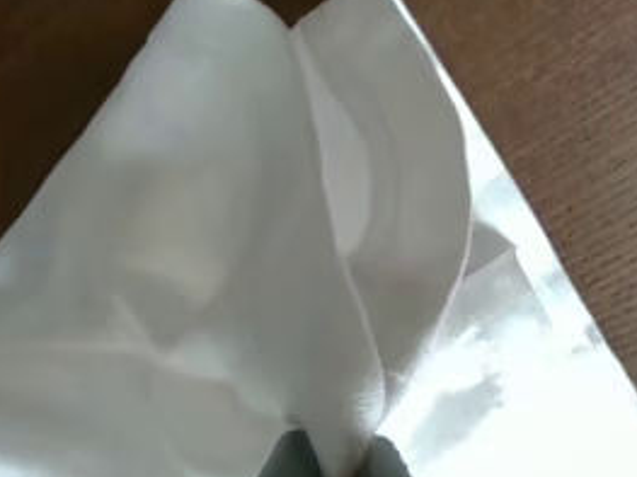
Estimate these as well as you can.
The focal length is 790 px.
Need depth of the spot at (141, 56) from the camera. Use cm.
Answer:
17.5 centimeters
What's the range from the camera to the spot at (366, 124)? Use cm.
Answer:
16.2 centimeters
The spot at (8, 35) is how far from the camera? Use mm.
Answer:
181 millimeters
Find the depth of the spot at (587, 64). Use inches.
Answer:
6.8 inches
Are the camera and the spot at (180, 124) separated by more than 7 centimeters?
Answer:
yep
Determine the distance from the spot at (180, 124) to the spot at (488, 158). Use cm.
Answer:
6.9 centimeters
